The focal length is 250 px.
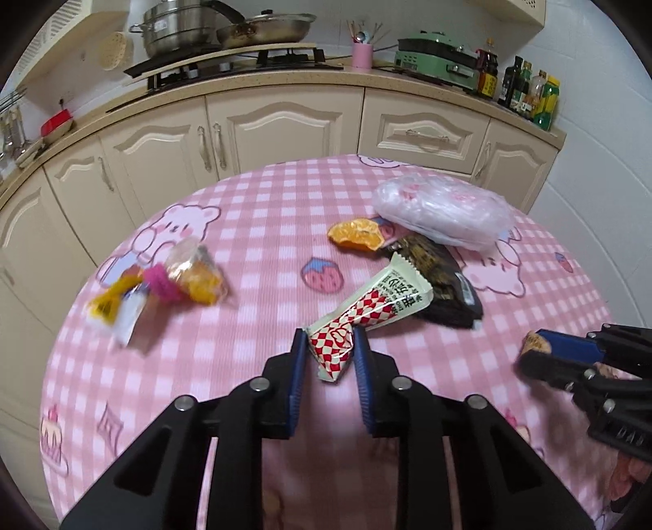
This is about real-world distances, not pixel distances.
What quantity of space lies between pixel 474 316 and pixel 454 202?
0.271 ft

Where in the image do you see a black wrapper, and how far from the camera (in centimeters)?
[435, 276], 14.5 centimeters

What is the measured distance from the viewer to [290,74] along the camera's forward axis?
45.3cm

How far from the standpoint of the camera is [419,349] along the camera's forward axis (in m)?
0.132

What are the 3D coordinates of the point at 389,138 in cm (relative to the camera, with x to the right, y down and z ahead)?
(16.9, -37.2, 60.7)

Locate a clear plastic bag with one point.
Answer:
[441,211]

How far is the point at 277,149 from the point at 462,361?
65.7cm

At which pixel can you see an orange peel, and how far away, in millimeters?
[357,235], 174 millimeters

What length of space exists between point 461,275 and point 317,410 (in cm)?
11.9

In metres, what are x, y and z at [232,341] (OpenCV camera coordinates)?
(-0.054, 0.038, 0.130)

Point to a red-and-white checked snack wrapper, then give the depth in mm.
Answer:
(379, 300), 123 mm

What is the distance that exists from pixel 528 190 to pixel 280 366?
1108 mm

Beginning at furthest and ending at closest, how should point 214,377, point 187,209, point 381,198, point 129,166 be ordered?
point 129,166 → point 187,209 → point 381,198 → point 214,377

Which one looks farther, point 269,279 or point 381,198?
point 381,198

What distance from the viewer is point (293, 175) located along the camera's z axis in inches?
9.72

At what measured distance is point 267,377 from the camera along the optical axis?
87 millimetres

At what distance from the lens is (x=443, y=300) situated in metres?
0.138

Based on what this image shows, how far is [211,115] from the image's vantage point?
505mm

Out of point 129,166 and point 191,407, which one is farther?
point 129,166

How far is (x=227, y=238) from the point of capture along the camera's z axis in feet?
0.599

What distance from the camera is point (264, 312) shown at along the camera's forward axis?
14.4cm
